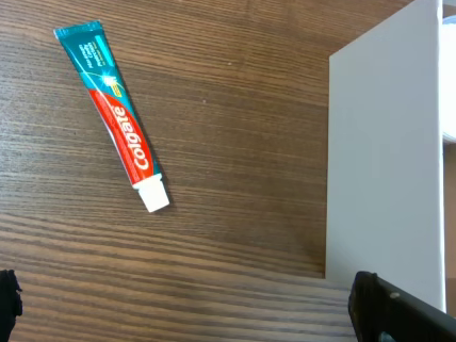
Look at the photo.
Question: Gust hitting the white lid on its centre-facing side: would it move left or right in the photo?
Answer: Left

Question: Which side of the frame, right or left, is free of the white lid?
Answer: Right

